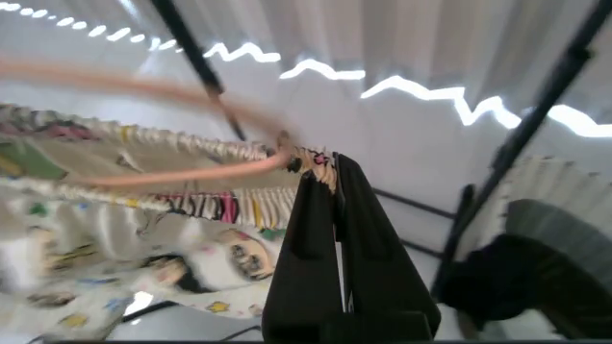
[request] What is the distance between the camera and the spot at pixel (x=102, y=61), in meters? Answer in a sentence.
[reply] From the lens, the spot at pixel (x=102, y=61) is about 1.77 m away.
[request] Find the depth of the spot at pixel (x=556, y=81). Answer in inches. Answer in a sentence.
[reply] The spot at pixel (x=556, y=81) has a depth from the camera of 16 in.
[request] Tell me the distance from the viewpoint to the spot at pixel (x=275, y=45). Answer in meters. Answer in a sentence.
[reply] The spot at pixel (x=275, y=45) has a depth from the camera of 1.32 m.
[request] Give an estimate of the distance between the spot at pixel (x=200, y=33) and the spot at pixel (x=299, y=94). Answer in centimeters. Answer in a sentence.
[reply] The direct distance between the spot at pixel (x=200, y=33) and the spot at pixel (x=299, y=94) works out to 63 cm.
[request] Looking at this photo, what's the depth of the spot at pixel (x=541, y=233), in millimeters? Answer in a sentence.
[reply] The distance between the lens and the spot at pixel (x=541, y=233) is 807 mm.
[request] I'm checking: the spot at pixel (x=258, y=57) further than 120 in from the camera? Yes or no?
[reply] No
